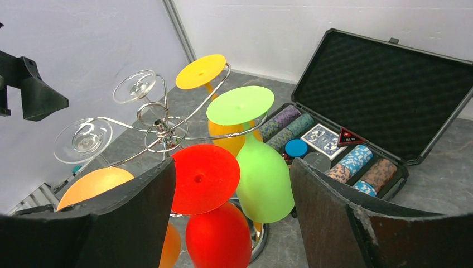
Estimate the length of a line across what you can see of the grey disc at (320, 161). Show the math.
Physical size ≈ 5.3 cm
Edges: (308, 153), (329, 167)
Size in the image = √((329 - 308)² + (167 - 153)²) = 25 px
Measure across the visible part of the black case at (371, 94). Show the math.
Physical size ≈ 33.8 cm
Edges: (315, 51), (435, 142)
Size in the image = √((435 - 315)² + (142 - 51)²) = 151 px
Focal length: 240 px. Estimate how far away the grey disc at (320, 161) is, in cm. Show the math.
Depth = focal length × physical size / size in the image = 240 × 5.3 / 25 = 50.9 cm
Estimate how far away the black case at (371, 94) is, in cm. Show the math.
Depth = focal length × physical size / size in the image = 240 × 33.8 / 151 = 53.7 cm
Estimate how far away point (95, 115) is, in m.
0.838
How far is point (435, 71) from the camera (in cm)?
46.2
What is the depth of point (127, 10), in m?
0.813
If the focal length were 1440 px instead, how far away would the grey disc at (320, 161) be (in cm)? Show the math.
Depth = focal length × physical size / size in the image = 1440 × 5.3 / 25 = 305.3 cm
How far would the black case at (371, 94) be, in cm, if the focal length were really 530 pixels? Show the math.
Depth = focal length × physical size / size in the image = 530 × 33.8 / 151 = 118.6 cm
